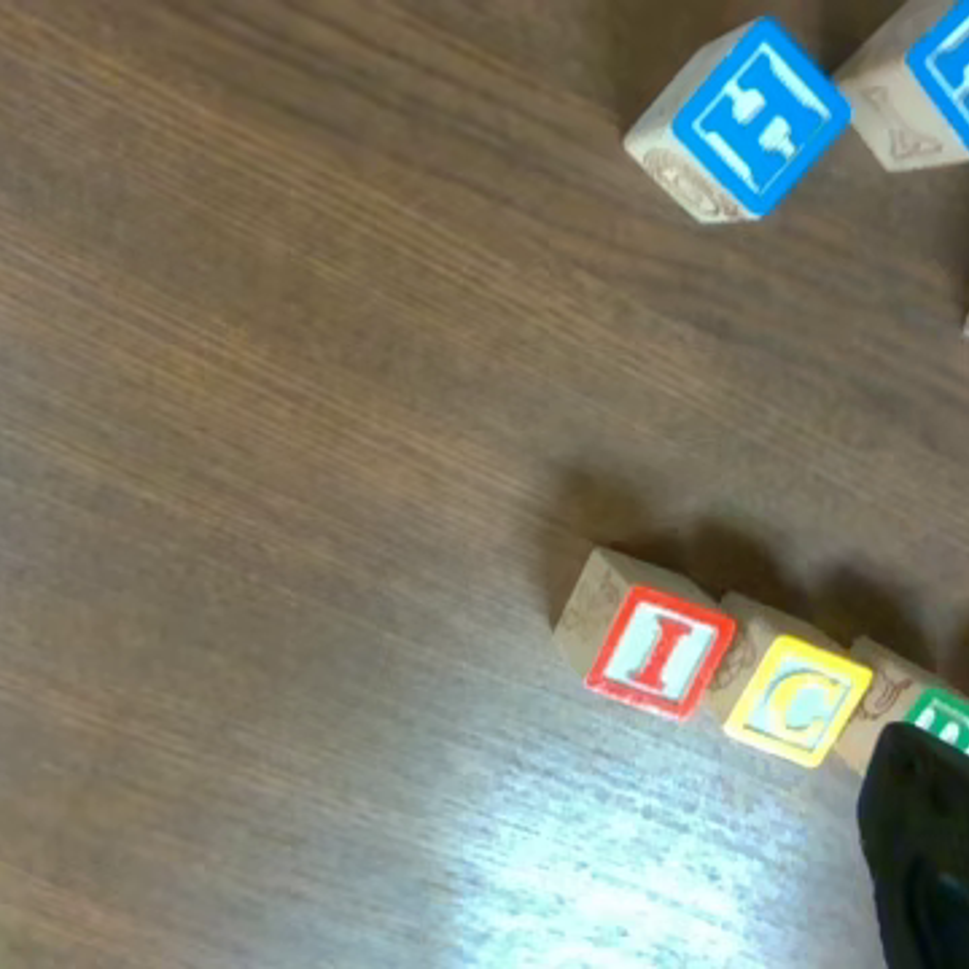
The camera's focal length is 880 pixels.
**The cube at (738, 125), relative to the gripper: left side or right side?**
Right, as far as I can tell.

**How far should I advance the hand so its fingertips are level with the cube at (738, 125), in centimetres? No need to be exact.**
Still 13 cm.

